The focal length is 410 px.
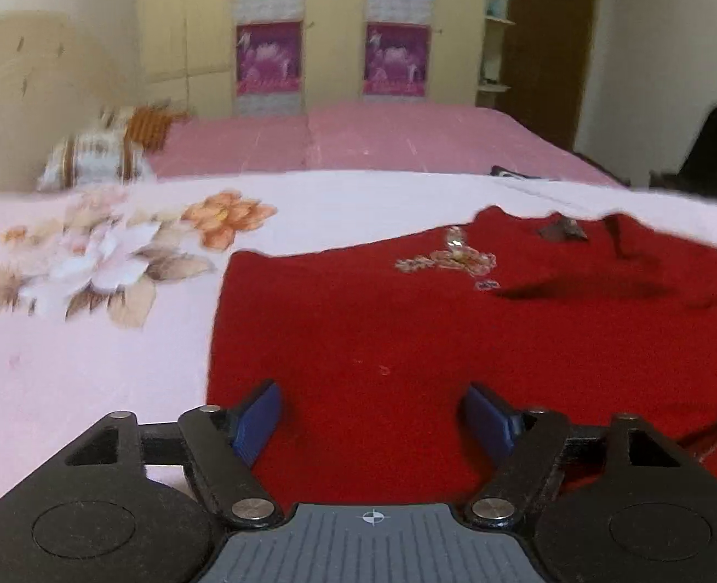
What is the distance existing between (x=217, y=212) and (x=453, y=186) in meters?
0.184

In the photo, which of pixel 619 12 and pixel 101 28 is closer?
pixel 101 28

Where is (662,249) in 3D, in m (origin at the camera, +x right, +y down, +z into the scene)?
(0.226, -0.033, 0.247)

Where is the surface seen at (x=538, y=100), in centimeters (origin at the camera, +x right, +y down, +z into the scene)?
(137.1, -148.7, 274.0)

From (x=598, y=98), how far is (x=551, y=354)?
354.2 centimetres

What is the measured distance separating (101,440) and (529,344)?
16.4 centimetres

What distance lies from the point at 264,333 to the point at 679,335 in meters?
0.210

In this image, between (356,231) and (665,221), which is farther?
(665,221)

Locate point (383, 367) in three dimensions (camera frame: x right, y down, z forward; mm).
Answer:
(10, 30, 160)

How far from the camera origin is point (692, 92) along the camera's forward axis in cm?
174.3

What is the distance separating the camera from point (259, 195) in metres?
0.299

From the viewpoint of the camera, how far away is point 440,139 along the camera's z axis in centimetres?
125.4

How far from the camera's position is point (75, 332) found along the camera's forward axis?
0.173m

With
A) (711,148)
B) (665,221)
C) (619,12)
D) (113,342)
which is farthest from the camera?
(619,12)

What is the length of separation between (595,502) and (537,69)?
333.1 centimetres

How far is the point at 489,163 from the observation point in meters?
1.085

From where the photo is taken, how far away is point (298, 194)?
30.1 centimetres

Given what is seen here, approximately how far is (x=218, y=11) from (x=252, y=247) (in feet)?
7.484

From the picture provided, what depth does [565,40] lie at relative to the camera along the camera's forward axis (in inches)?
96.73

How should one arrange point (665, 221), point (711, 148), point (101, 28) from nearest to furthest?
1. point (665, 221)
2. point (101, 28)
3. point (711, 148)

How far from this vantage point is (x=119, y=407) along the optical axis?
0.142 m

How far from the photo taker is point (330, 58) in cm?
206.2
